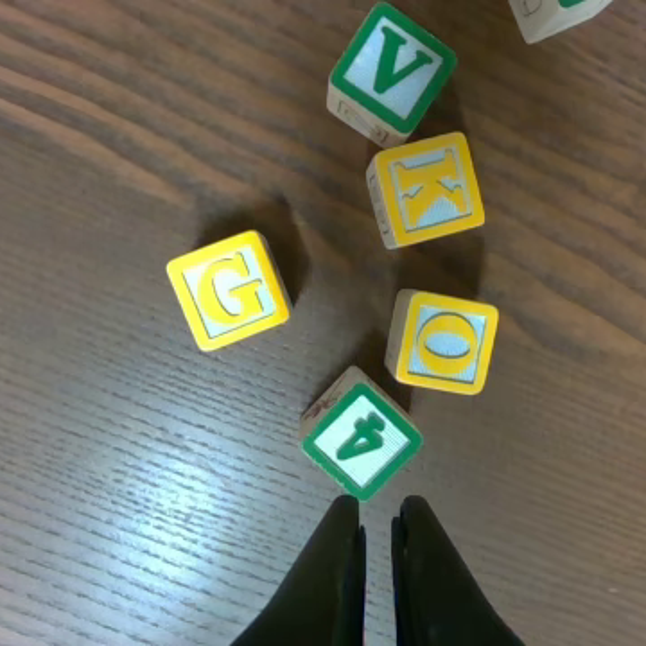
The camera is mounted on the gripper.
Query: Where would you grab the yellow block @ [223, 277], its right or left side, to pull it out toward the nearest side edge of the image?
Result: left
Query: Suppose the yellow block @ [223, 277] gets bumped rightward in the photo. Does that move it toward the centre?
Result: yes
